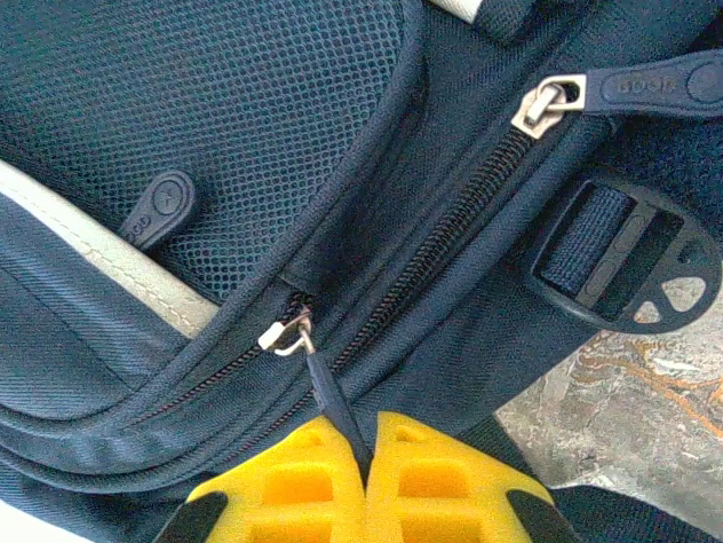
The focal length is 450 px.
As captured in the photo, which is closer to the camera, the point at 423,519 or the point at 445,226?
the point at 423,519

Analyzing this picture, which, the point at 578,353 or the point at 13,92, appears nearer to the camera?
the point at 13,92

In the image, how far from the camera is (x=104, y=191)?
0.364ft

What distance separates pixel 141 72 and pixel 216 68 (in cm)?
1.9

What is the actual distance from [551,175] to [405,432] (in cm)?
6.8

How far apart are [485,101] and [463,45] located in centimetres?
1.5

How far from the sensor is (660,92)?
9.5cm

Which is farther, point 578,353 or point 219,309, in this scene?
point 578,353

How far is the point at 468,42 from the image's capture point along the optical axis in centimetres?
10.9

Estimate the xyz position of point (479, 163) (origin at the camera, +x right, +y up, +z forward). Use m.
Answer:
(0.028, 0.026, 0.107)

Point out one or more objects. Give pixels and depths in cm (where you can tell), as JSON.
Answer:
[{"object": "black strap buckle", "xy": [629, 266]}, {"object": "small metal slider", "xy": [290, 332], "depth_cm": 10.3}]

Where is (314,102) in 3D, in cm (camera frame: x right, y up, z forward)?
(-1.1, 3.8, 10.2)

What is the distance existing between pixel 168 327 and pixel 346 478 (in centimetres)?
6.0

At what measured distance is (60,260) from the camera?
4.20 inches

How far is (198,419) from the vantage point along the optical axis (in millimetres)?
117

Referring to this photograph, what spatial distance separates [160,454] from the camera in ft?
0.404

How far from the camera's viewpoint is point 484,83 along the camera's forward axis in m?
0.109

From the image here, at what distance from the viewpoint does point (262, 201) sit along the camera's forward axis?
10.4 cm
